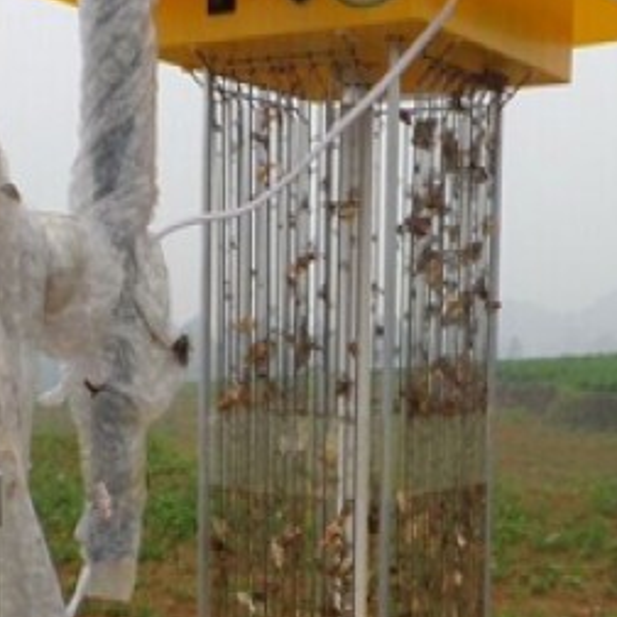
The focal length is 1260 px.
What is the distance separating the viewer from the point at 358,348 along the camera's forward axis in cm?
201

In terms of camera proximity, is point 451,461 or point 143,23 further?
point 451,461

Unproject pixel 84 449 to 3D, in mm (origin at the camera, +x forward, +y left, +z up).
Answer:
(1533, 276, -173)

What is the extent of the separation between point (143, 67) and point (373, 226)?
2.10ft

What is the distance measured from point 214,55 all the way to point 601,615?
6.16m

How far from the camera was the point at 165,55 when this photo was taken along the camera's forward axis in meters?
2.09

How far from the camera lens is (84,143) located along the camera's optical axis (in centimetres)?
152

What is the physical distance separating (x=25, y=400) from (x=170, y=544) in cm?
744

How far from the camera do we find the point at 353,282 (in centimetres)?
205

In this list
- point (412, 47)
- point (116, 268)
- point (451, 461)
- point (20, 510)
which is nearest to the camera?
point (20, 510)

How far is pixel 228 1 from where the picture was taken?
1978mm

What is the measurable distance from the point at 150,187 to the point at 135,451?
0.32 meters

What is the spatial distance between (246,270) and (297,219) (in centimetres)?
12

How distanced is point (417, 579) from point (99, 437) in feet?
2.52

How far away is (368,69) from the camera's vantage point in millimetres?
2016

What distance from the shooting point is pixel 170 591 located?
7464 mm

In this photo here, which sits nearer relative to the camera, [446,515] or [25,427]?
[25,427]

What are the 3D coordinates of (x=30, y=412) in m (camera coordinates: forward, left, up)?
(1.34, 0.30, -0.11)

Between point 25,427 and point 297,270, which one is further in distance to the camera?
point 297,270

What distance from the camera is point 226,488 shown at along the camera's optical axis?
6.93 ft

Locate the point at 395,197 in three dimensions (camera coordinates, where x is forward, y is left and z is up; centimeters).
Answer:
(197, -13, 17)

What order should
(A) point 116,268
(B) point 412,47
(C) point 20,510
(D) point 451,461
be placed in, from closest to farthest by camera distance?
(C) point 20,510, (A) point 116,268, (B) point 412,47, (D) point 451,461

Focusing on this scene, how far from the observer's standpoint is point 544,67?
2.19 m
